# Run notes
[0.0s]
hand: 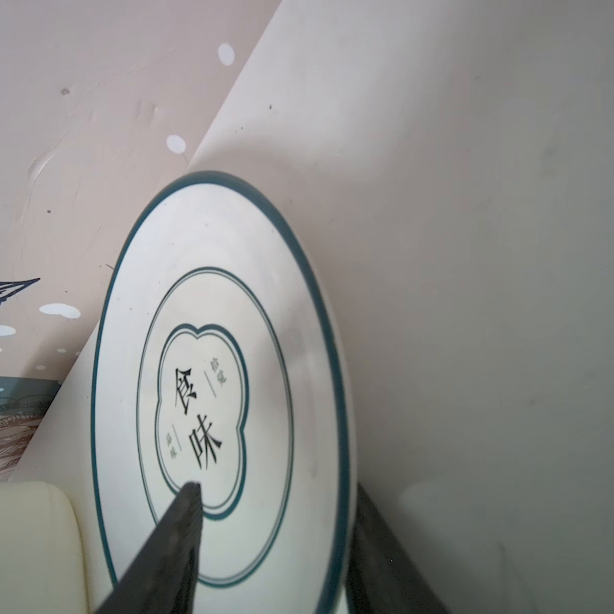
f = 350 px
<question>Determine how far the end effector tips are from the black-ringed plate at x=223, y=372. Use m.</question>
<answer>Approx. 0.055 metres</answer>
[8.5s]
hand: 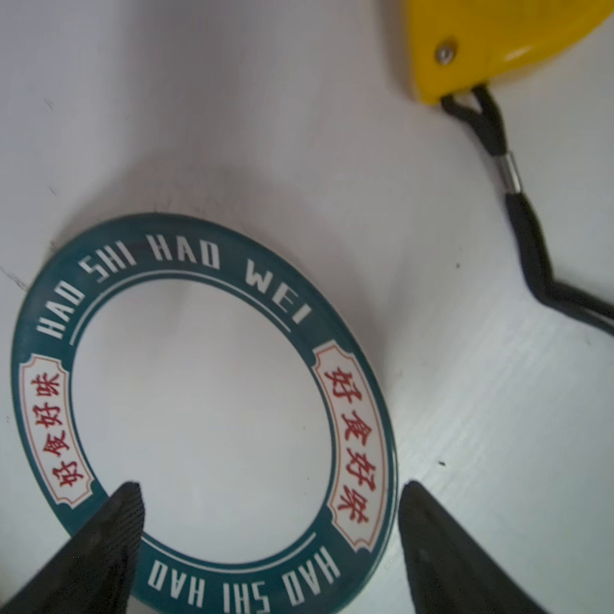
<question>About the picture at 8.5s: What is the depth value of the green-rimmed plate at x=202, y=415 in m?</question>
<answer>Approx. 0.162 metres</answer>
